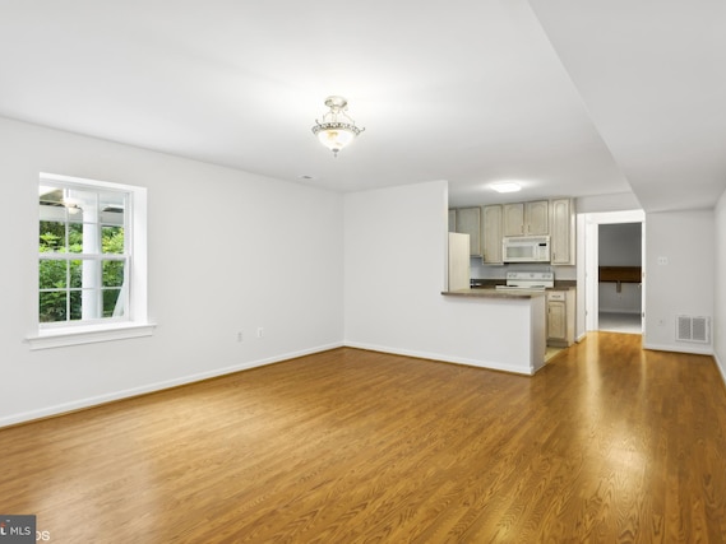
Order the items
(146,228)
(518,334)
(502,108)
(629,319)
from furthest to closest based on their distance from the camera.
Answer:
(629,319) > (518,334) > (146,228) > (502,108)

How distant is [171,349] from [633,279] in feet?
35.6

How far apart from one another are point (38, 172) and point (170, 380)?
2.27m

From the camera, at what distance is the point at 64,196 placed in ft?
12.4

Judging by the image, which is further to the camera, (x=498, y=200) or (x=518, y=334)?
(x=498, y=200)

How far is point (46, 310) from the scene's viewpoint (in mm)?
3666

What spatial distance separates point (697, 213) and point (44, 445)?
7.92 m

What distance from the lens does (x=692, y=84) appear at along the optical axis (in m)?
1.91

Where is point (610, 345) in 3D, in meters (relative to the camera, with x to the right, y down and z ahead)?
(3.93, 1.18, 6.82)

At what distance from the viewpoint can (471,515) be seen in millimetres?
2158

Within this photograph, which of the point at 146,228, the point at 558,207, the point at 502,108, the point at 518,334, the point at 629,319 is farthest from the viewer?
the point at 629,319

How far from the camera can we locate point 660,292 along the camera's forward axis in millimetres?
6349

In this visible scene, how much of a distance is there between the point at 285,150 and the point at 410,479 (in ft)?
10.4

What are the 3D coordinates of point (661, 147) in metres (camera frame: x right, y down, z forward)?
(2.00, -0.84, 2.89)

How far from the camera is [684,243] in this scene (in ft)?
20.3

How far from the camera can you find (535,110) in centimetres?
310

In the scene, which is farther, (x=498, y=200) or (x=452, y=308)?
(x=498, y=200)

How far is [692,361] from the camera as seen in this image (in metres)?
5.67

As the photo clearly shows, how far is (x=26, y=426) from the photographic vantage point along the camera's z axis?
331 centimetres

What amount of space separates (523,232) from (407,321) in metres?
2.76

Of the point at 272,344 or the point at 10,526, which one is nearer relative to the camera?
the point at 10,526

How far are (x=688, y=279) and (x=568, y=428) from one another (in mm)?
4325

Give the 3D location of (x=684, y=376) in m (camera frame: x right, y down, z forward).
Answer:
(3.65, 1.19, 4.90)
